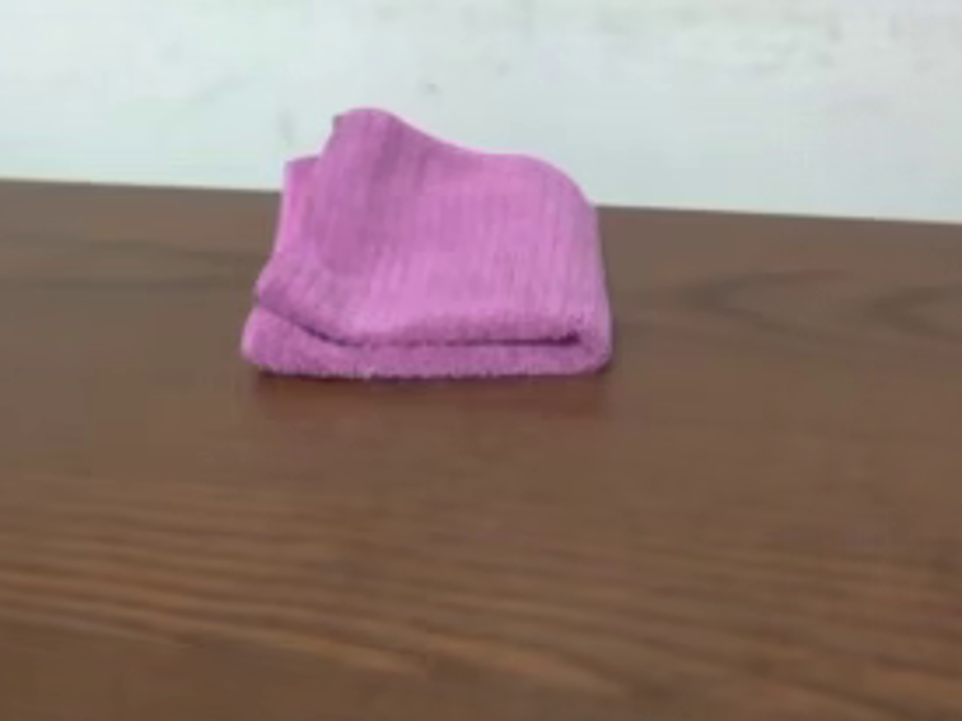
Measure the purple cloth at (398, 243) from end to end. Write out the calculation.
True size ≈ 13.5 cm
Opposite edges: (278, 243), (596, 243)
Size in pixels = 596 - 278 = 318 px
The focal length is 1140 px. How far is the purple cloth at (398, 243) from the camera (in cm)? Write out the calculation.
Depth = focal length * true size / size in pixels = 1140 * 13.5 / 318 = 48.4 cm
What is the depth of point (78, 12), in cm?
65.2
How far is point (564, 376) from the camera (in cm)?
47.4
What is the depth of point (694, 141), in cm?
63.0
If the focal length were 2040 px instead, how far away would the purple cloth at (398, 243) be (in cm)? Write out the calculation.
Depth = focal length * true size / size in pixels = 2040 * 13.5 / 318 = 86.6 cm
